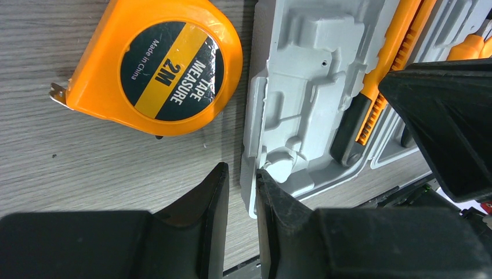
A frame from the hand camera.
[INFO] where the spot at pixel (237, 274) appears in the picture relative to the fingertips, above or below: below
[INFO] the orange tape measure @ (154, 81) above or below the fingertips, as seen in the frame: above
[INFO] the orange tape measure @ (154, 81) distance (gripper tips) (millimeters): 74
